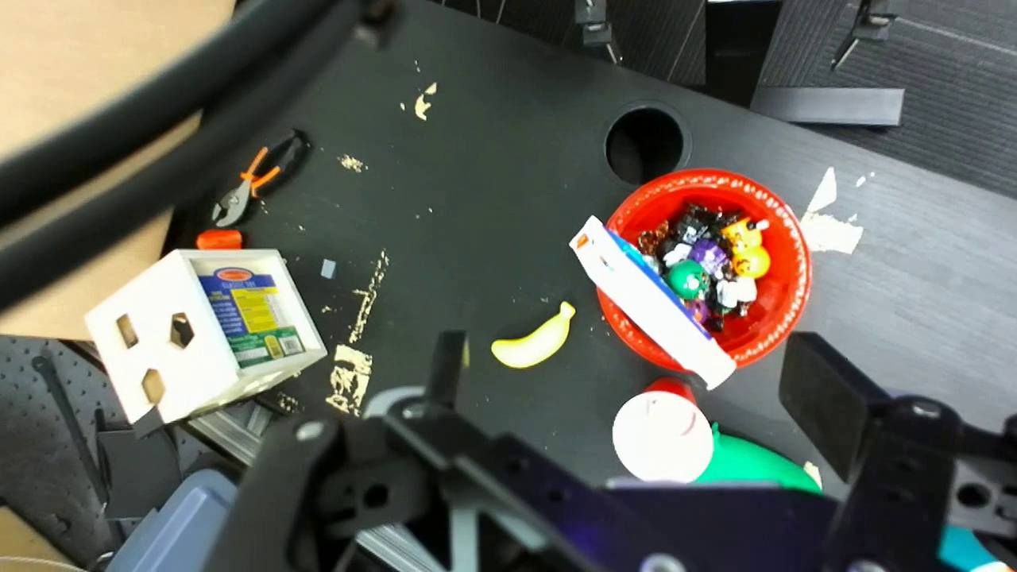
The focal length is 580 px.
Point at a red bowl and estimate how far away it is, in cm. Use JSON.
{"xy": [783, 306], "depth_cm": 48.4}
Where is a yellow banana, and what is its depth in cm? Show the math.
Position in the image: (533, 341)
Endpoints: (500, 361), (570, 322)
Apparent span = √((570 - 500)² + (361 - 322)²) = 80 px
Real span ≈ 8.1 cm
Distance from the camera = focal length · real span / apparent span = 580 · 8.1 / 80 = 58.7 cm
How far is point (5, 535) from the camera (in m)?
0.714
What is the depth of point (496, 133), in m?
0.598
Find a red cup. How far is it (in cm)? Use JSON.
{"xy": [661, 436], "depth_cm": 47.3}
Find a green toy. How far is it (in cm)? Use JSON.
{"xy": [754, 460], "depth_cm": 50.3}
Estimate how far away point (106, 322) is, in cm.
60.4
